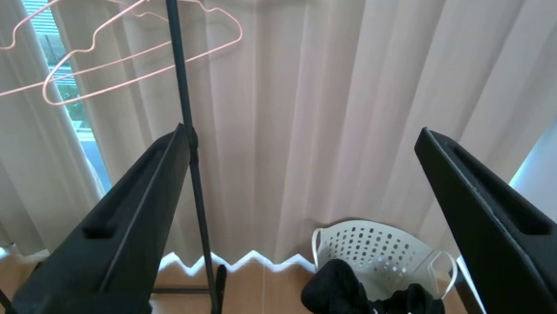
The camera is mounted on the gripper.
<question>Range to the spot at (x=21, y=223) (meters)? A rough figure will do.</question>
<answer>Approximately 1.20 meters</answer>
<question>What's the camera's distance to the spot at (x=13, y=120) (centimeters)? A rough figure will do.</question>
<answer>Approximately 92 centimeters</answer>
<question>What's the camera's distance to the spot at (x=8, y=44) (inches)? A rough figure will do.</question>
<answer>Approximately 31 inches</answer>
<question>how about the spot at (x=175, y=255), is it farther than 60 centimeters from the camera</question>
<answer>Yes</answer>
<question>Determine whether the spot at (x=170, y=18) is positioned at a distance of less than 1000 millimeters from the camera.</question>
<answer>Yes</answer>
